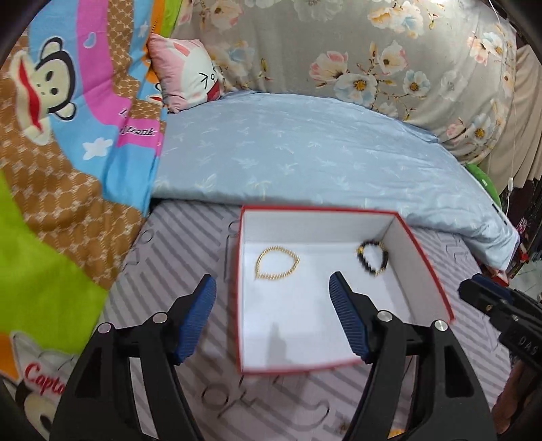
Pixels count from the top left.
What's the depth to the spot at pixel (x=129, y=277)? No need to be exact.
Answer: 0.22 meters
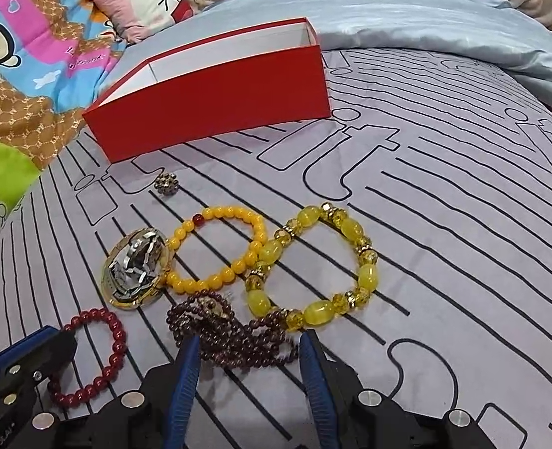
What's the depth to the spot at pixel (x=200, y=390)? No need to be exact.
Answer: 0.12 meters
